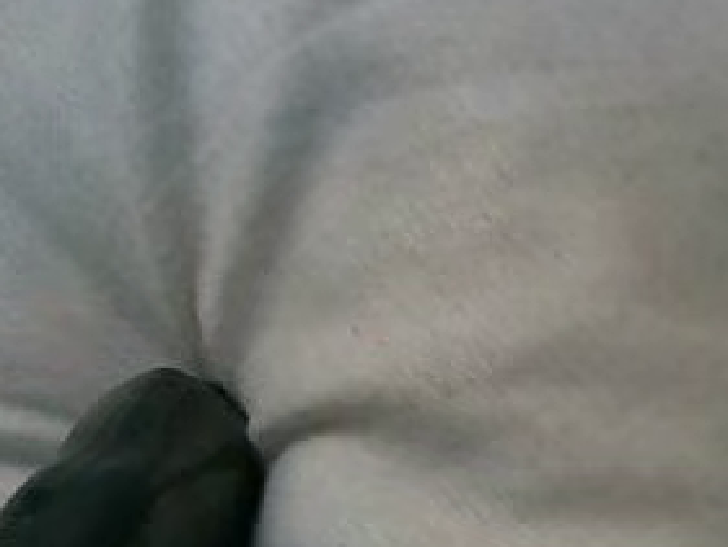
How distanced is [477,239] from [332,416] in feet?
0.062

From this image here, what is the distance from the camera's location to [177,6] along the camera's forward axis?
3.81 inches

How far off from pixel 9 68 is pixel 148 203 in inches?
0.66

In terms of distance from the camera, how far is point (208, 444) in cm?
8.4

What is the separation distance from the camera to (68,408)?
0.097 m

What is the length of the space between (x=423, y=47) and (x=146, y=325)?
0.035m

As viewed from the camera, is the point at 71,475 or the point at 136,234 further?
the point at 136,234

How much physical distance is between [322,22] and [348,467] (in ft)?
0.125

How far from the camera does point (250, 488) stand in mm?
88

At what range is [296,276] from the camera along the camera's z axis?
0.093 metres

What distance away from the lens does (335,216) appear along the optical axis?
0.302 ft

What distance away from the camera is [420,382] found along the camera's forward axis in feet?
0.275

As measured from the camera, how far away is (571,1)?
0.298 ft

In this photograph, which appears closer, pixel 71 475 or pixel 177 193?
pixel 71 475

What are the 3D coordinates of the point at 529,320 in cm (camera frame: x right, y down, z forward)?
(1.3, 0.4, 8.2)

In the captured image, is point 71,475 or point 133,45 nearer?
point 71,475

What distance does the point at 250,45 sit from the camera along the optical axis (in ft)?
0.312

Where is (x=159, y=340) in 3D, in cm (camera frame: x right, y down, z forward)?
(-1.8, 0.6, 9.8)

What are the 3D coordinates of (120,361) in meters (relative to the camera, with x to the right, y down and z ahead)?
(-0.022, 0.008, 0.098)
